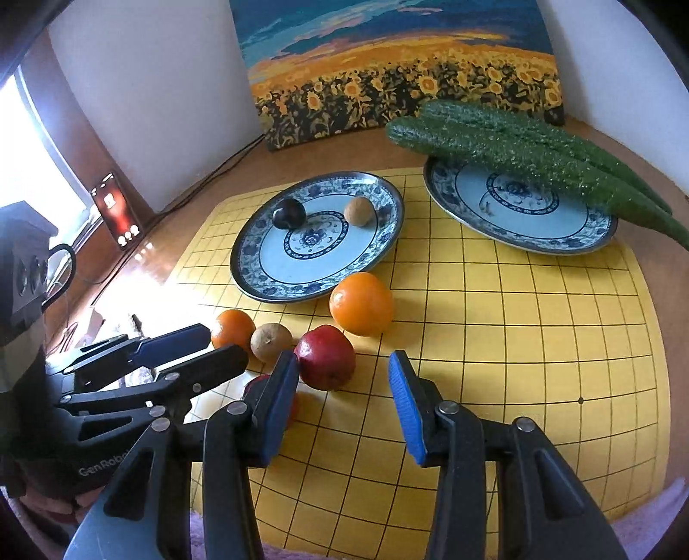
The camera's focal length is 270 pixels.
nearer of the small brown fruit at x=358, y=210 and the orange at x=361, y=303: The orange
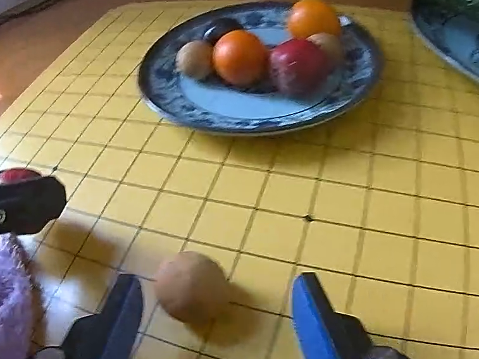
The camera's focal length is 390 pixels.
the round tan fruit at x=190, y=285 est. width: 2.5 centimetres
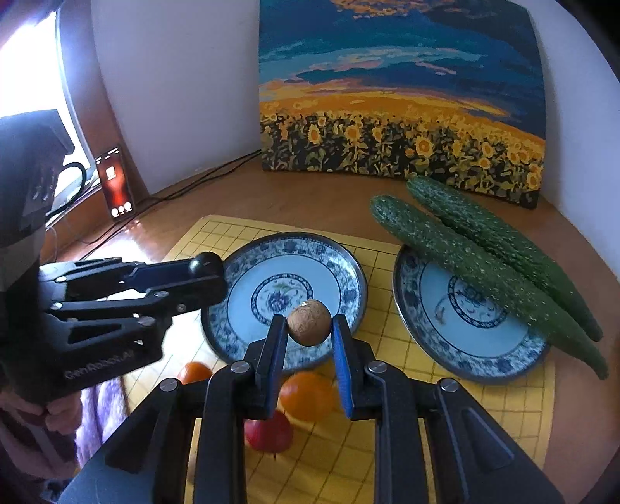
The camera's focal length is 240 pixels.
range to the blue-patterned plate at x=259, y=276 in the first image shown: 20.0 centimetres
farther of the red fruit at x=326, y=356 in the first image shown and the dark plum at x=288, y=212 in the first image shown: The dark plum
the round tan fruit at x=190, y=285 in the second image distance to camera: 12.5 centimetres
